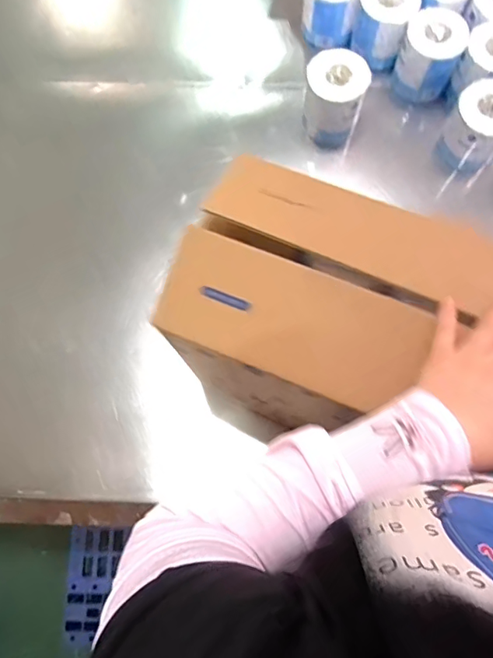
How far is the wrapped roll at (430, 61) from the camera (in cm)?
88.0
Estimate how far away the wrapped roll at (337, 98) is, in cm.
85.7
